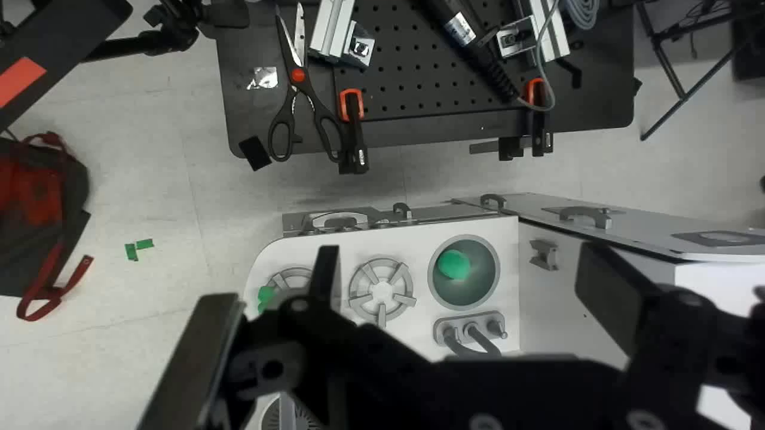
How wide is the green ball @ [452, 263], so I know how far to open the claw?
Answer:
7.6 cm
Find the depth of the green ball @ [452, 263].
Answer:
95.2 cm
